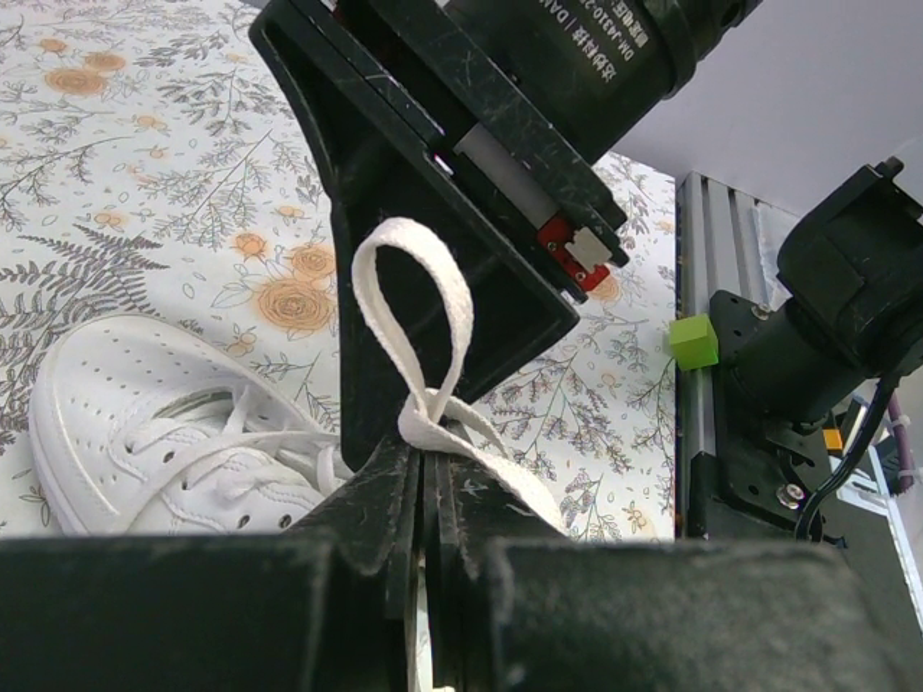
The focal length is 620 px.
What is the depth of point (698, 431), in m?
0.374
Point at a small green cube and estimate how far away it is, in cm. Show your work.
Pixel: (694, 338)
Endpoints: (687, 317), (700, 366)
Size in the image = √((700 − 687)² + (366 − 317)²) = 51 px
Real size ≈ 3.4 cm
Depth = focal length × real size / size in the image = 620 × 3.4 / 51 = 41.3 cm
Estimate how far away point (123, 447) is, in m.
0.204
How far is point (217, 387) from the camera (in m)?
0.226
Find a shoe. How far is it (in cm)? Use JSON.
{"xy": [175, 450], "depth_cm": 20.2}
